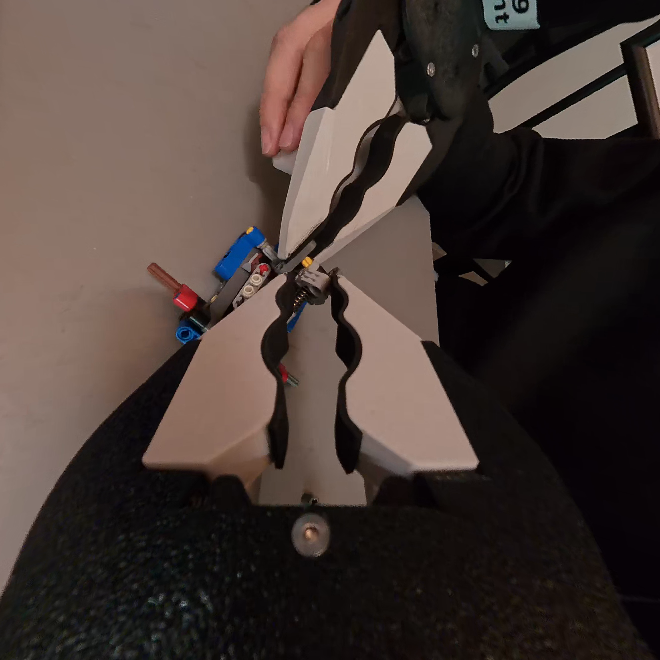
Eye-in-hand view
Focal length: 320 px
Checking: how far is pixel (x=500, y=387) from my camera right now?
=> 32.0 centimetres
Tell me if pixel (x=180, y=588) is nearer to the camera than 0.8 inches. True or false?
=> False
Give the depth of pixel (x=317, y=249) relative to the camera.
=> 15.1 centimetres
